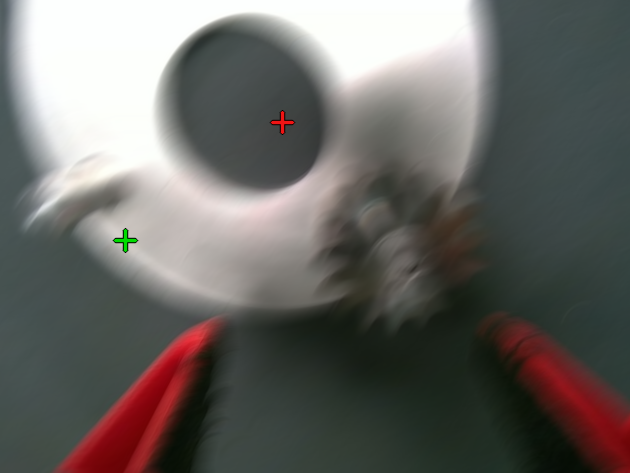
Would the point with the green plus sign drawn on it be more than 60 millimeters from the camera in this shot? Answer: Yes
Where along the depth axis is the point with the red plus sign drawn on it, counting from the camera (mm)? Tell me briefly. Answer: Estimated at 116 millimeters.
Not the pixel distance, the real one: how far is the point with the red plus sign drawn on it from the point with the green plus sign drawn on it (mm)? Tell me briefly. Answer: About 67 millimeters.
